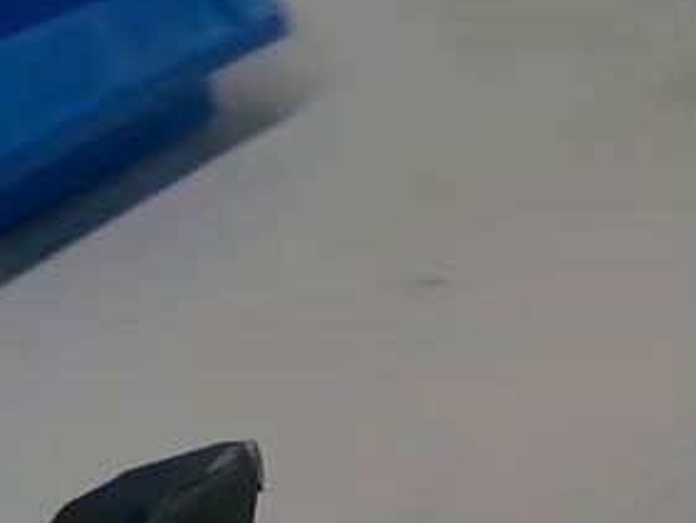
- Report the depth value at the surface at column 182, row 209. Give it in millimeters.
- Close to 247 millimeters.
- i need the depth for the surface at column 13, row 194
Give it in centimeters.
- 24.3 centimeters or so.
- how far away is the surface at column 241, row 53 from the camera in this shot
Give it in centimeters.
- Roughly 25.9 centimeters from the viewpoint.
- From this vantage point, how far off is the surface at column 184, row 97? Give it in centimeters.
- Roughly 26.9 centimeters from the viewpoint.
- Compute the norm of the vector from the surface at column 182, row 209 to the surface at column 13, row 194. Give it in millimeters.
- Around 37 millimeters.
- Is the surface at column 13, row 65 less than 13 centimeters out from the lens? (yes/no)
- No
